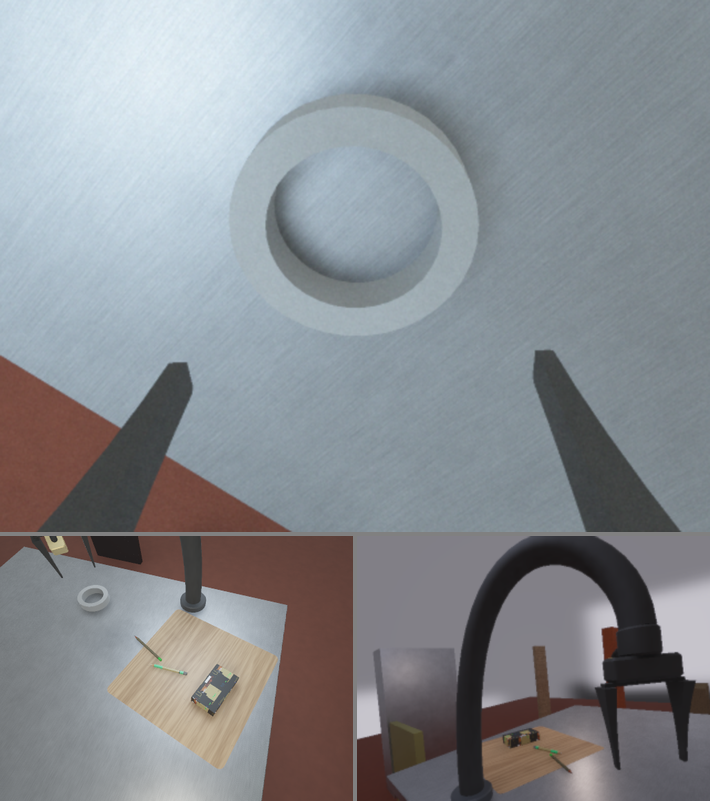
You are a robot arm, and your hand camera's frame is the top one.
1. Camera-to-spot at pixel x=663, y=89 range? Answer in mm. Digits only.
243
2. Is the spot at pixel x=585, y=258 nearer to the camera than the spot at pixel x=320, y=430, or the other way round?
spot at pixel x=585, y=258
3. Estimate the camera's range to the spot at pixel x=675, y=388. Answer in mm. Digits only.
315
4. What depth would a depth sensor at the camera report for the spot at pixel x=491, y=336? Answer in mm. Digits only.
304
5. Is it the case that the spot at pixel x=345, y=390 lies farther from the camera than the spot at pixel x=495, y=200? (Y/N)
Y
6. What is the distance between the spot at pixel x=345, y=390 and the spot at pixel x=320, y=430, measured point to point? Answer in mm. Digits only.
33
